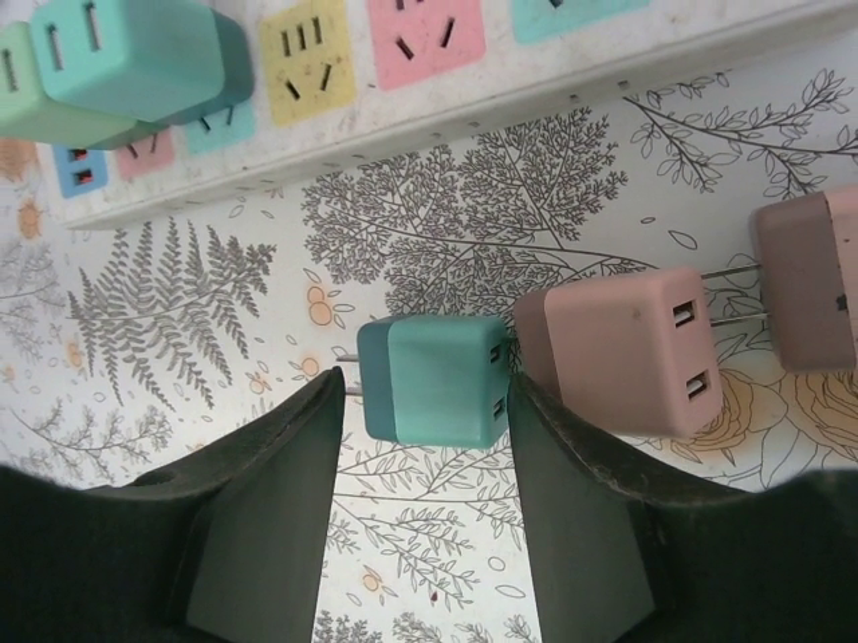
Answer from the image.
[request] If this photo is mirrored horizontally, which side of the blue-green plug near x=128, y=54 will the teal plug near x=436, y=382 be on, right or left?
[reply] left
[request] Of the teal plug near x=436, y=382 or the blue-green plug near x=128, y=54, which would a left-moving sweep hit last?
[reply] the blue-green plug
